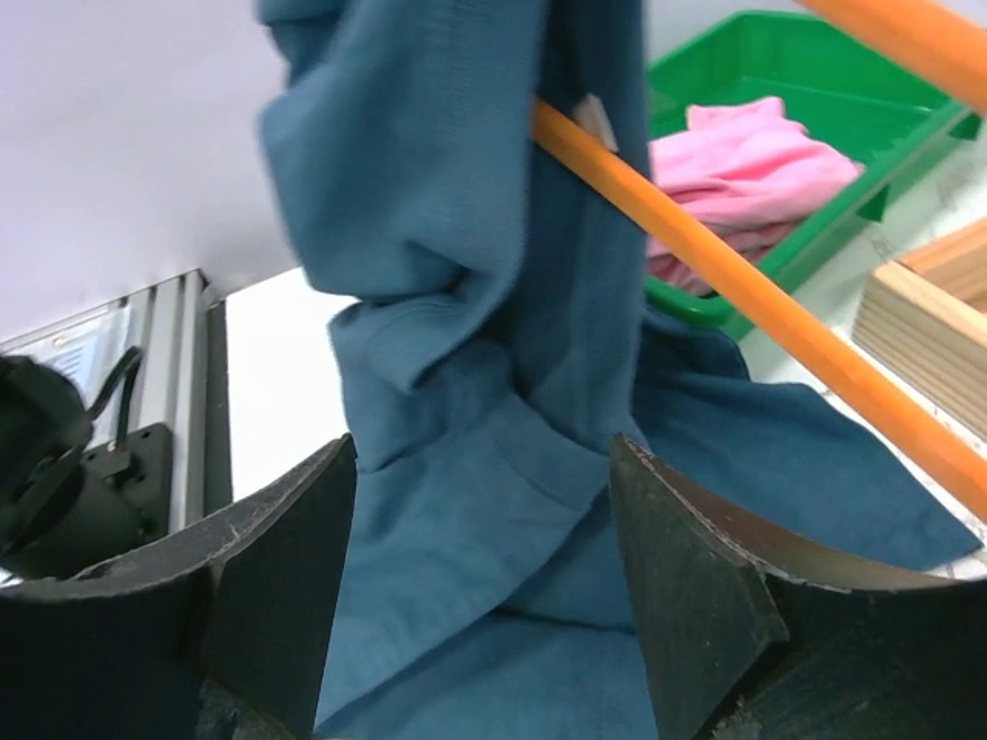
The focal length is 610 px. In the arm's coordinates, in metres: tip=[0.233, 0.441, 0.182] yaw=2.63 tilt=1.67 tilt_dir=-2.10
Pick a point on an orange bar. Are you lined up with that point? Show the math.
Orange bar: at (737, 281)
Going straight down, the gripper lands at: (538, 622)
Offset right in the image ≈ 0.062 m
Offset up in the image ≈ 0.012 m
Image right, in the arm's axes = (cos(yaw), sin(yaw)) = (cos(2.63), sin(2.63)) = (-0.872, 0.490)
Image up, in the arm's axes = (-sin(yaw), cos(yaw)) = (-0.490, -0.872)
Move = offset right × image right + offset up × image up = 0.062 × (-0.872, 0.490) + 0.012 × (-0.490, -0.872) = (-0.060, 0.020) m
Goal = tip + move = (0.233, 0.441) + (-0.060, 0.020) = (0.173, 0.461) m
Distance to move = √((-0.060)² + 0.020²) = 0.063 m
Lined up (within 0.02 m)? 0.063 ≥ 0.02, so no
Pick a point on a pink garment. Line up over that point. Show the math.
Pink garment: at (745, 170)
Going straight down, the gripper lands at: (538, 622)
Offset right in the image ≈ 0.167 m
Offset up in the image ≈ 0.311 m
Image right, in the arm's axes = (cos(yaw), sin(yaw)) = (cos(2.63), sin(2.63)) = (-0.872, 0.490)
Image up, in the arm's axes = (-sin(yaw), cos(yaw)) = (-0.490, -0.872)
Move = offset right × image right + offset up × image up = 0.167 × (-0.872, 0.490) + 0.311 × (-0.490, -0.872) = (-0.298, -0.189) m
Goal = tip + move = (0.233, 0.441) + (-0.298, -0.189) = (-0.065, 0.252) m
Distance to move = √((-0.298)² + (-0.189)²) = 0.353 m
Lined up to begin with (within 0.02 m)? 0.353 ≥ 0.02, so no
